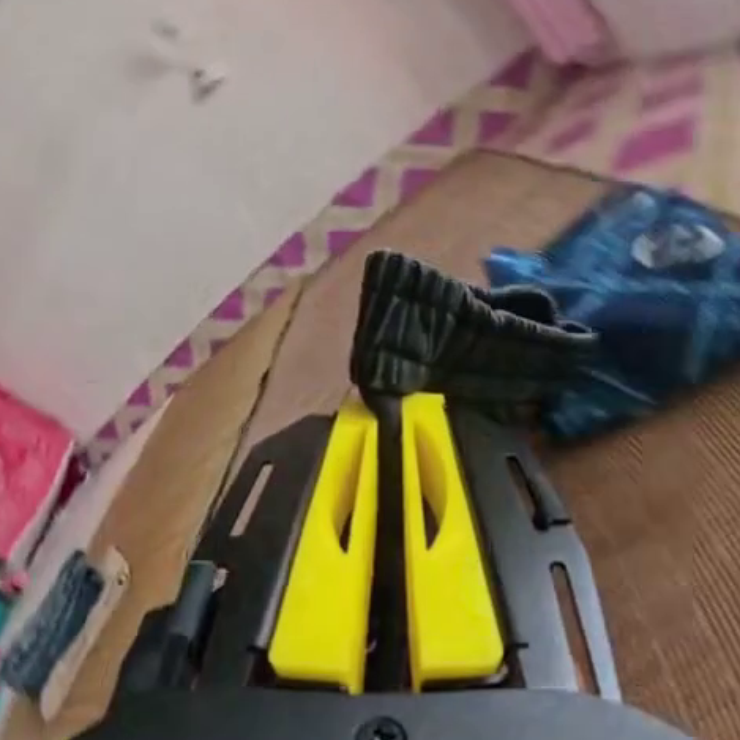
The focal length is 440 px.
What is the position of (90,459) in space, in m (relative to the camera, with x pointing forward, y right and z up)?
(2.900, -2.063, -0.630)

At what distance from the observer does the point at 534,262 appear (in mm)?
595

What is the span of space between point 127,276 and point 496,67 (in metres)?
2.09

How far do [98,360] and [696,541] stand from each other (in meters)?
2.94

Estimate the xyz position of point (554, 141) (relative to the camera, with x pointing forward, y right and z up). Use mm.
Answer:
(1160, 534, 683)

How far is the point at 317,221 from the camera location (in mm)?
2042

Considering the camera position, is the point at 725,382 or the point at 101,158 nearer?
the point at 725,382

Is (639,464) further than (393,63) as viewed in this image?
No

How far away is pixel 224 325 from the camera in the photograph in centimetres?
233.1

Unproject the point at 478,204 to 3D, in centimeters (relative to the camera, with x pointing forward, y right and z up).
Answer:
(117.5, 29.7, 46.2)

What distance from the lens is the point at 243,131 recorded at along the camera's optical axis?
183.8cm

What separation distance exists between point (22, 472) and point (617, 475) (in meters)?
3.28

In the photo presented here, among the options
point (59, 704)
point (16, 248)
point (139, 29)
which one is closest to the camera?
point (59, 704)

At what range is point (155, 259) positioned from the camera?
2158 millimetres

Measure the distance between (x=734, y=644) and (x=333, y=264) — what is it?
1898 mm

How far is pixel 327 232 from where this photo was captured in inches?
81.28

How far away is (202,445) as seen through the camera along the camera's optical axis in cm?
128.9

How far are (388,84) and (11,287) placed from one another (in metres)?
2.43

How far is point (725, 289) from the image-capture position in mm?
321

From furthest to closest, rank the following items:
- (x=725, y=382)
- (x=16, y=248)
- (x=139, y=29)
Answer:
1. (x=16, y=248)
2. (x=139, y=29)
3. (x=725, y=382)

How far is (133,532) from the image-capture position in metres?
1.17

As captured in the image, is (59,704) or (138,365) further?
(138,365)

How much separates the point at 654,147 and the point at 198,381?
81.20 inches
